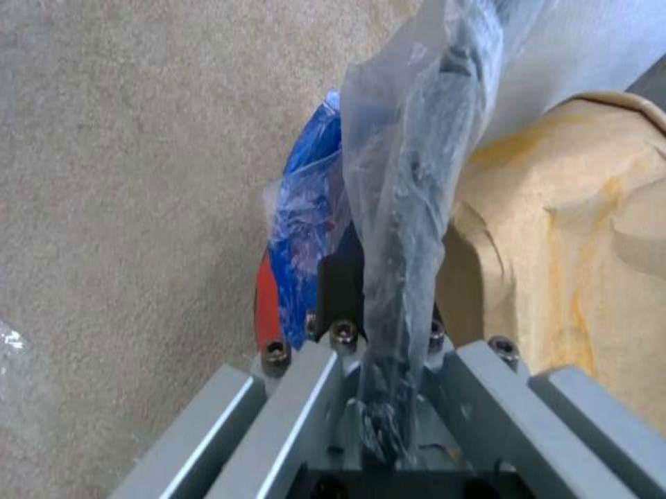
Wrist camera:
The estimated depth of the spot at (x=190, y=360) from the camera is 34.0 cm.
The distance from the camera to the spot at (x=293, y=88) is 44.2 cm.
In this image, the depth of the spot at (x=62, y=170) is roughly 28.5 cm.
Seen from the camera, the spot at (x=86, y=162) lies at a depth of 29.6 cm.
Between the spot at (x=99, y=357) and the spot at (x=86, y=162), the distance is 12.9 cm.
Seen from the camera, the spot at (x=108, y=449) lies at a depth of 28.9 cm.
The range from the camera to the spot at (x=99, y=357) is 29.1 cm.
